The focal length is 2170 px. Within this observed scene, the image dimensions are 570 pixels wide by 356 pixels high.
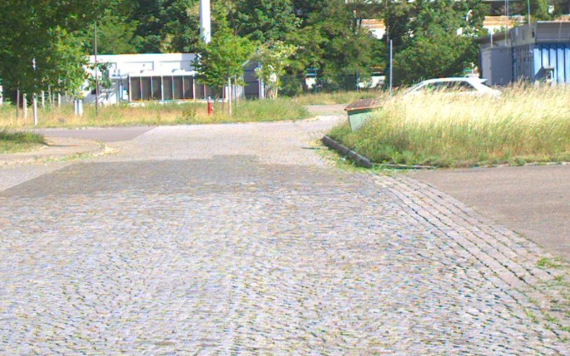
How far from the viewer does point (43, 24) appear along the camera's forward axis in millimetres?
59461

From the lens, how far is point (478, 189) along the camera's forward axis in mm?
31400

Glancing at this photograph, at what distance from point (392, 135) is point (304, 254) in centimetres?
2840

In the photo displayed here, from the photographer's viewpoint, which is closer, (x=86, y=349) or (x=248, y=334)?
(x=86, y=349)

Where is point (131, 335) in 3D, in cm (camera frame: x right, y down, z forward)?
(-93, 95, 1318)

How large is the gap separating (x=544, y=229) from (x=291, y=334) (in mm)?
9428

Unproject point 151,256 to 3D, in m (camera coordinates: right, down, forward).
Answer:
(-1.19, 0.69, 19.22)

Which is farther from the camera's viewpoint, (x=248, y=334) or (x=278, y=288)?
(x=278, y=288)

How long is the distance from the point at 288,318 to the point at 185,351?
1986 mm

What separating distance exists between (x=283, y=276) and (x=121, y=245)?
384 centimetres

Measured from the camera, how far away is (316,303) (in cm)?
1549

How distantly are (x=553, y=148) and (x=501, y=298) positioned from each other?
2270cm

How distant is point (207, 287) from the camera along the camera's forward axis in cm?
1633

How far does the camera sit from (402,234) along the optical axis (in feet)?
72.1

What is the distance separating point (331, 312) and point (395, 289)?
1.65 metres

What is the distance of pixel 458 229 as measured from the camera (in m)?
23.0

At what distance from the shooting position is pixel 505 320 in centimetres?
1453

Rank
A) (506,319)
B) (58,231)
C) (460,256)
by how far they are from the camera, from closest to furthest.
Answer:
(506,319) → (460,256) → (58,231)

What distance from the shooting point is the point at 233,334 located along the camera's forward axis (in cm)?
1329

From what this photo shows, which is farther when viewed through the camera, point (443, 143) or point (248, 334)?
point (443, 143)

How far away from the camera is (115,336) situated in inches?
519

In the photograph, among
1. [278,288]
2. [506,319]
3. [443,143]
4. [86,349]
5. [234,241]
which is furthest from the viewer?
[443,143]

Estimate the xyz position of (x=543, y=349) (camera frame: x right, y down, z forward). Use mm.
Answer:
(1532, 1013, 12918)
